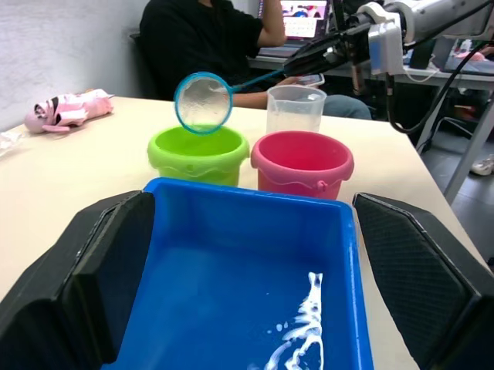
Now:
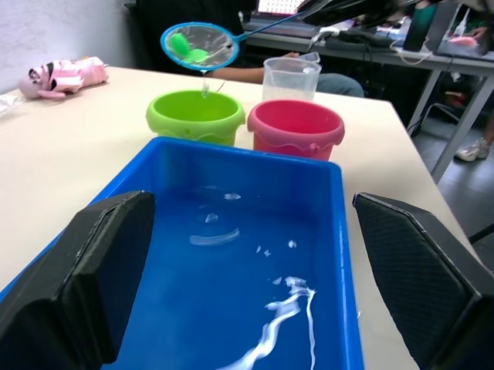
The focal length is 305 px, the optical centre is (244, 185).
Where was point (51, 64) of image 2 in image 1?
[56, 98]
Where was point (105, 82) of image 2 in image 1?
[110, 113]
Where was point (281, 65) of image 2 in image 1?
[285, 93]
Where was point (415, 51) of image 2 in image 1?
[422, 68]
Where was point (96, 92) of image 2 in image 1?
[101, 124]
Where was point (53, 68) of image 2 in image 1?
[58, 102]
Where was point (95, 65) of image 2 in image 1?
[99, 98]
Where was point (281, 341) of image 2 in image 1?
out of view
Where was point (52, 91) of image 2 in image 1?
[56, 125]
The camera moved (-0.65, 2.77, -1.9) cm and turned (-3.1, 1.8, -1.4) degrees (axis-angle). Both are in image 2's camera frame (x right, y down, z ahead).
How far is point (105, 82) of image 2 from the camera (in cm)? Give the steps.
Match in image 1: (110, 113)
Lens distortion: small
Without the rotation = (110, 113) rotated by (3.1, -1.8, 1.4) degrees = (98, 91)
Parallax in y = 91 - 82 = 9 px, too small to triangulate
Depth ≈ 74.4 cm
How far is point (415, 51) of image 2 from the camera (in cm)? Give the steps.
Match in image 1: (422, 68)
Lens distortion: small
Without the rotation = (422, 68) rotated by (3.1, -1.8, 1.4) degrees = (416, 55)
Parallax in y = 55 - 51 = 4 px, too small to triangulate
Depth ≈ 107.7 cm
